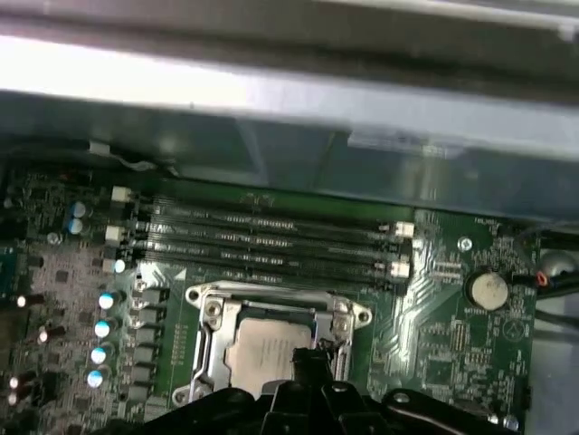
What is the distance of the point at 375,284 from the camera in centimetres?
19.8

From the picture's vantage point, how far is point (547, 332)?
8.46 inches

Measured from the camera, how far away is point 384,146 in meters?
0.10

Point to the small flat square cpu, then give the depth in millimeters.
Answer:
(261,355), 190 millimeters

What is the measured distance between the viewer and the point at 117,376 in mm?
197

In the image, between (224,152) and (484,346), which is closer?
(224,152)

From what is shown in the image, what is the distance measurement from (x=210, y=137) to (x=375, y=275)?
0.397 ft

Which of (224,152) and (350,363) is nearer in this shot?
(224,152)

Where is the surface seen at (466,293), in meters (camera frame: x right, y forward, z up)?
(0.100, 0.200, -0.040)

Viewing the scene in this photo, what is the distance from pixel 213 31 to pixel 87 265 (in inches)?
7.41

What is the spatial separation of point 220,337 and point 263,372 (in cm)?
2.9

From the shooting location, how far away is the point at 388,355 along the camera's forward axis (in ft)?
0.65

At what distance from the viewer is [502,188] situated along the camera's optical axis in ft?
0.45

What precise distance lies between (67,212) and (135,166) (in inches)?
2.21

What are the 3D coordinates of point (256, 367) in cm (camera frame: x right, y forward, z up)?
(-1.7, 19.0, -7.7)

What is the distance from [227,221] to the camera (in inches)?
7.88

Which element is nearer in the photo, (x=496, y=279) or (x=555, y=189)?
(x=555, y=189)

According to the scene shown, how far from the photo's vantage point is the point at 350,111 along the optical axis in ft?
0.17
